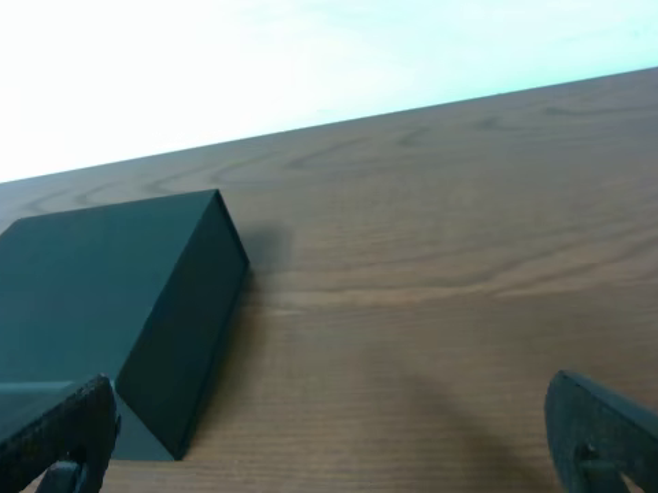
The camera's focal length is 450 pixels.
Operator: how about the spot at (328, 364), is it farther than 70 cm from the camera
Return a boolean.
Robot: false
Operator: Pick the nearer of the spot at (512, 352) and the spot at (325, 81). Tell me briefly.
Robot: The spot at (512, 352).
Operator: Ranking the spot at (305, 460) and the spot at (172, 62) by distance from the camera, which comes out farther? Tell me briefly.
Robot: The spot at (172, 62) is the more distant one.
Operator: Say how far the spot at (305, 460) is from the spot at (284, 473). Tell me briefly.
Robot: It comes to 1.3 cm.
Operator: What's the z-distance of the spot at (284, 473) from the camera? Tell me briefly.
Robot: It's roughly 24.9 cm from the lens.
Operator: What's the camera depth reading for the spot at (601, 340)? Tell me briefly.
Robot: Estimated at 27.1 cm.
